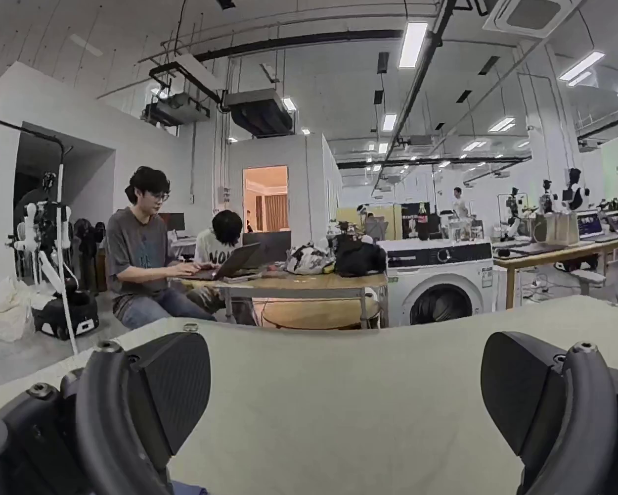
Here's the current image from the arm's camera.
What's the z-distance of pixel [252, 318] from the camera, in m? 1.784 m
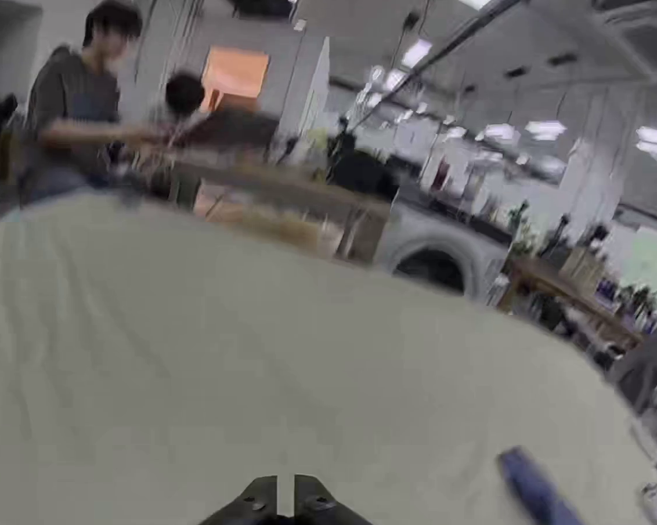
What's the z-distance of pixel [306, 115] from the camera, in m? 6.028 m
